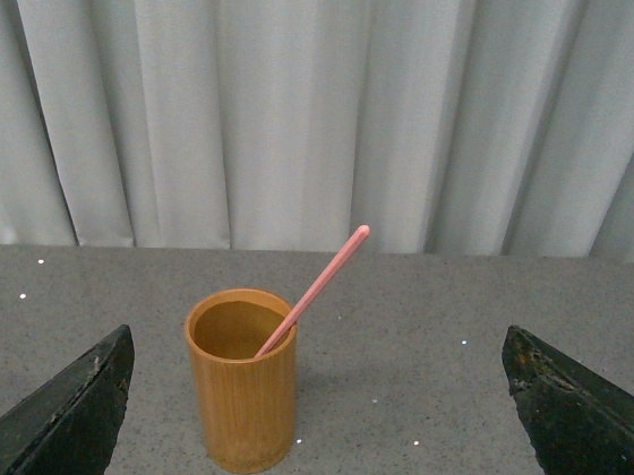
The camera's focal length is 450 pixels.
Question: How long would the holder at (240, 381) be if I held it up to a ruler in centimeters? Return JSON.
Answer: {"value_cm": 14.5}

